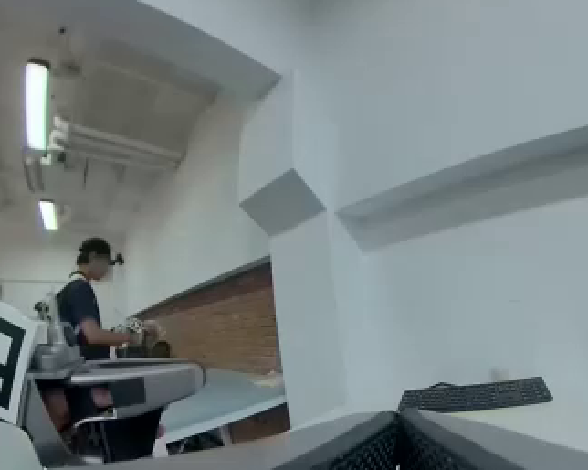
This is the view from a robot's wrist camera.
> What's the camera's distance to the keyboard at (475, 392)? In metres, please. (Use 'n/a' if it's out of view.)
Roughly 0.587 m.
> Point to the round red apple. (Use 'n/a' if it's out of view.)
n/a
